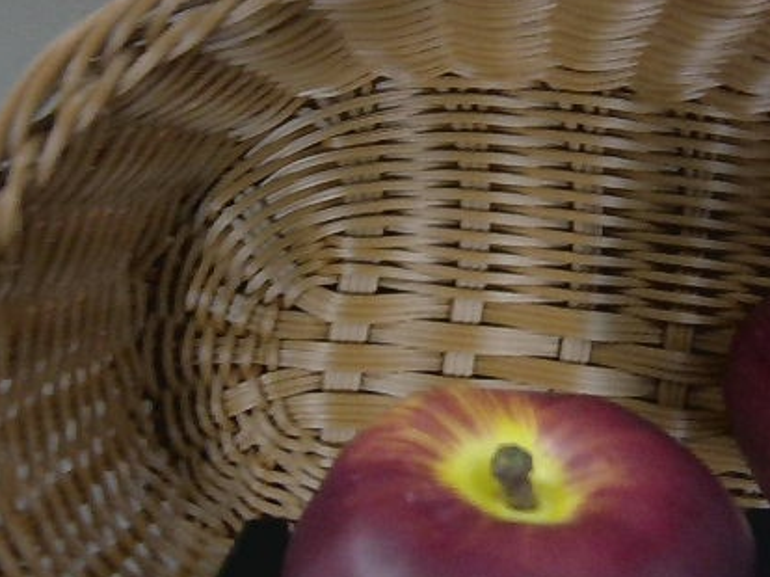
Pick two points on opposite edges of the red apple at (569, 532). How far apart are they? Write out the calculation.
True size ~ 7.6 cm
Edges: (294, 532), (748, 532)
Size in the image = 748 - 294 = 454 px
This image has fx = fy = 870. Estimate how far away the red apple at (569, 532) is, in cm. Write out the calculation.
Distance from the camera = focal length * true size / size in the image = 870 * 7.6 / 454 = 14.6 cm
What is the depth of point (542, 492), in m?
0.148
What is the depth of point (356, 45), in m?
0.222
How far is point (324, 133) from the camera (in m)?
0.245
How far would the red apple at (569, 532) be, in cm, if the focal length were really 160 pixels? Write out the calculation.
Distance from the camera = focal length * true size / size in the image = 160 * 7.6 / 454 = 2.7 cm
